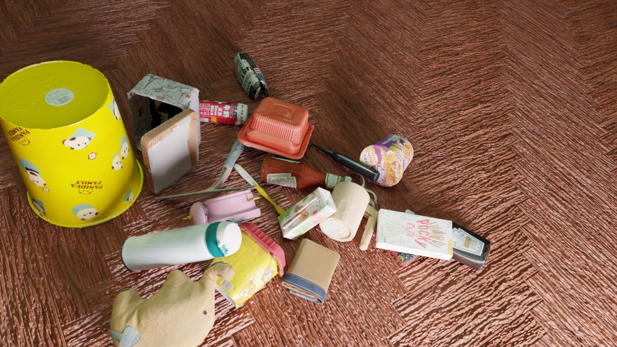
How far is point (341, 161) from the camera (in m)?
1.06
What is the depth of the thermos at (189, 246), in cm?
79.9
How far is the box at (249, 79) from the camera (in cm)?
122.1
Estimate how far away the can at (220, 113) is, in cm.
111.4
